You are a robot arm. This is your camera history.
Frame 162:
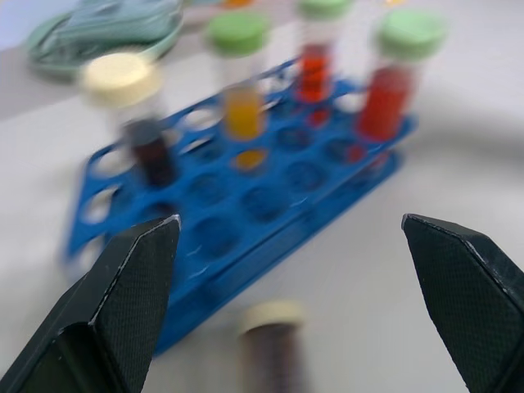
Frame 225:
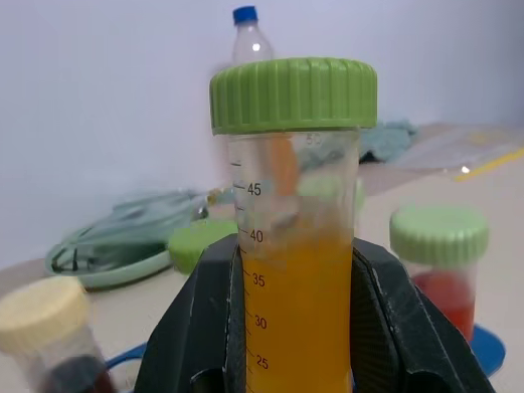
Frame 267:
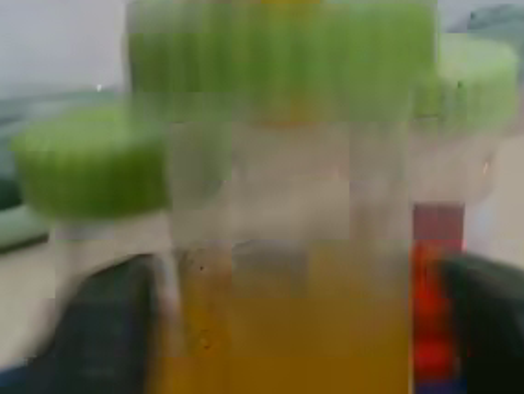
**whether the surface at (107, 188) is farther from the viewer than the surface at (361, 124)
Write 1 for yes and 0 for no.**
1

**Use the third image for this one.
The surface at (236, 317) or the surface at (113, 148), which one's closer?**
the surface at (236, 317)

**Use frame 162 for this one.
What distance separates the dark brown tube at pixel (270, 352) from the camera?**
about 16.0 centimeters

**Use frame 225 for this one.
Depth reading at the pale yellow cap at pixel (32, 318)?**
about 13.9 centimeters

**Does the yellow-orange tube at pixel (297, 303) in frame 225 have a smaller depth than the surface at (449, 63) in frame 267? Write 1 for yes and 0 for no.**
1

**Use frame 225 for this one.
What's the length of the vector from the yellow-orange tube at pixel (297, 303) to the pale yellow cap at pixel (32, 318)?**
about 11.1 centimeters

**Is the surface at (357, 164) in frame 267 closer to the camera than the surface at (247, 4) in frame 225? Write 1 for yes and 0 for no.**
1

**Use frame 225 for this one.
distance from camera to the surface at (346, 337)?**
about 8.4 centimeters

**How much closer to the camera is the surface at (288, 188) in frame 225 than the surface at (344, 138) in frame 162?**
15.3 centimeters

